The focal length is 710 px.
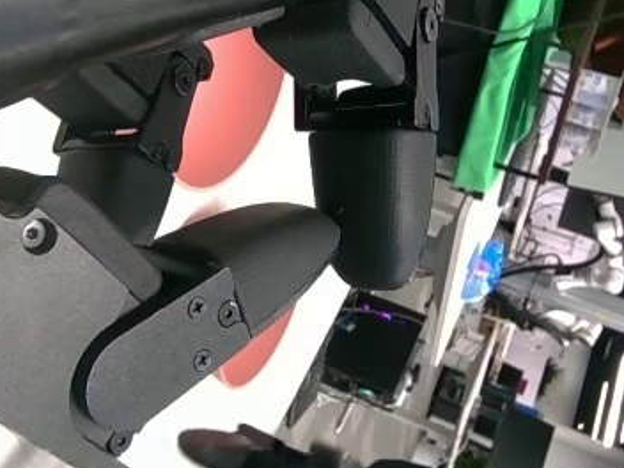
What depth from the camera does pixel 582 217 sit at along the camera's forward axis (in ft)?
9.15

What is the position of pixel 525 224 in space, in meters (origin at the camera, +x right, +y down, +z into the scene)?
(1.011, -0.048, 3.298)

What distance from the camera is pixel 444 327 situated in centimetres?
157.5

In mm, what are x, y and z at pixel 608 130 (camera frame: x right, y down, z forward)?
(610, -213, 1405)

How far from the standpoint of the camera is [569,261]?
2.87 metres

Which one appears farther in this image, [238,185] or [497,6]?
[497,6]

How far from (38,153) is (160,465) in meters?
0.32

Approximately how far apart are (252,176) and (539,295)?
88.86 inches

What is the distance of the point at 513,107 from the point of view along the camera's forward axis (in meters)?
1.08

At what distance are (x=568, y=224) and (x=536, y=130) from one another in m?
1.79

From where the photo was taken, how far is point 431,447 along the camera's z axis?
14.937 feet

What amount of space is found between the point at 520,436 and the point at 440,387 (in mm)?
976

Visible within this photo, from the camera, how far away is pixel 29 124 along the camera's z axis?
0.977 feet

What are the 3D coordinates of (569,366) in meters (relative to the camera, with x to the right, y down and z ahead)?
(2.028, 1.035, 5.550)

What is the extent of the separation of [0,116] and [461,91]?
0.85 m

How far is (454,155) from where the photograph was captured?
113.1cm

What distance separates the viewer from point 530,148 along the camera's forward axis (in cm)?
129.1

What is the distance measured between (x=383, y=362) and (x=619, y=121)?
154.9 centimetres

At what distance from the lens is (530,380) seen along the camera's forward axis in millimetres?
5404
